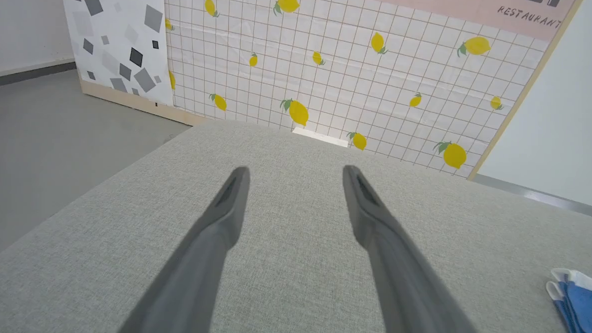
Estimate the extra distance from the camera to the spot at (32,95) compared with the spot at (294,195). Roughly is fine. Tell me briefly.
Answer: 79cm, approximately.
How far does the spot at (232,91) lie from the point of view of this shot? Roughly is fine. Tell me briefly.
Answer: The depth is 95cm.
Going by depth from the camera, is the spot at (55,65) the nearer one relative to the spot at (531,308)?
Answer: Nope
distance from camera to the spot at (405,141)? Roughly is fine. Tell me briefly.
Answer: Maybe 90cm.
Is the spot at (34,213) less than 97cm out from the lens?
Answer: Yep
